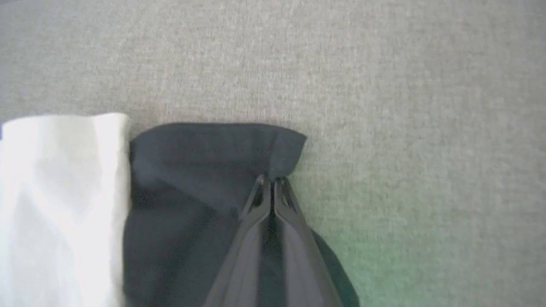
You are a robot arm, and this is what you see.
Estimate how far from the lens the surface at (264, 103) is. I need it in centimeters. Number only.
11.9
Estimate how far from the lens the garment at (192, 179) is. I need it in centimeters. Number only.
10.5
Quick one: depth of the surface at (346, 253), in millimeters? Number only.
105
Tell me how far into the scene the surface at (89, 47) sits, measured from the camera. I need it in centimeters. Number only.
14.3
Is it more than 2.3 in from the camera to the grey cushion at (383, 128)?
Yep
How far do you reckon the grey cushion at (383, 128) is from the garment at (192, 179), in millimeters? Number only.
101
